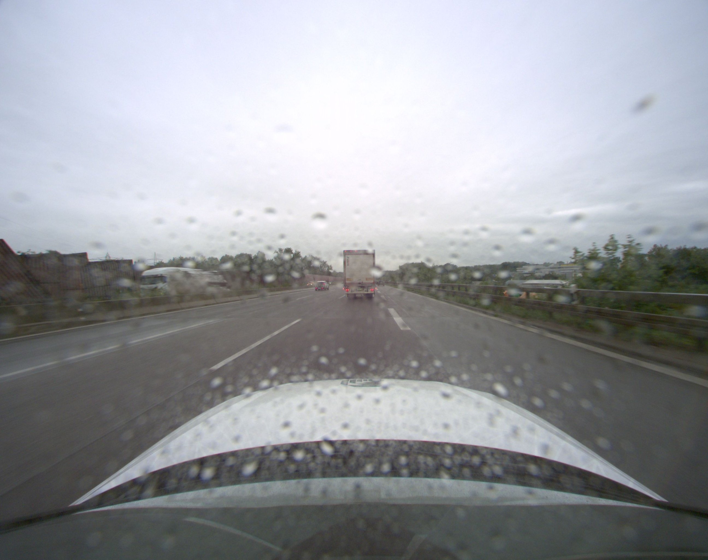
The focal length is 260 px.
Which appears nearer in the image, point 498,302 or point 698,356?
point 698,356

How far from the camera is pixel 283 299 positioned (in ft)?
75.0

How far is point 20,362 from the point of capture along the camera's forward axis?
17.4 feet

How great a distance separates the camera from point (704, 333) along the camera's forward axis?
4539 millimetres

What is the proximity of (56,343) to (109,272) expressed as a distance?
3449 centimetres

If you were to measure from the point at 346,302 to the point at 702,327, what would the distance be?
611 inches

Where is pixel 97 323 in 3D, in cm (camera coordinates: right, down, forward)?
(-996, 171, 1009)

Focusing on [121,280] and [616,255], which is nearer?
[616,255]

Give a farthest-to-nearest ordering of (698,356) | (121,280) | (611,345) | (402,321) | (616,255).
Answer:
(121,280), (616,255), (402,321), (611,345), (698,356)

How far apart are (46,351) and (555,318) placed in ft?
46.4

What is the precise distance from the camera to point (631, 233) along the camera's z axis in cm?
1156

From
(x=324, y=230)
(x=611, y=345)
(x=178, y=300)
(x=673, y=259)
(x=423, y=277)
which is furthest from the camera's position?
(x=423, y=277)

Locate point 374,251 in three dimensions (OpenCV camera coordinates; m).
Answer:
(1.17, -2.10, 20.59)

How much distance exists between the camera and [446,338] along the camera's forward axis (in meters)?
6.76

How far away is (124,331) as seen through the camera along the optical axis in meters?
8.48

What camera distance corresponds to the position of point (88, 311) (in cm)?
1038

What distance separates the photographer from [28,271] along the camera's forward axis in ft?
81.8

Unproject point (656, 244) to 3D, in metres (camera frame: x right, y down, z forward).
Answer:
(45.80, -5.19, 40.74)

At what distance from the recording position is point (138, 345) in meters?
6.58

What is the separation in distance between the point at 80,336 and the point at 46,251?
3069cm

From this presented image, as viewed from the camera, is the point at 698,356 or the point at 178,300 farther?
the point at 178,300

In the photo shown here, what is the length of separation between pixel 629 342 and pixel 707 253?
48608 mm

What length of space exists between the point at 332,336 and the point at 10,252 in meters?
35.0
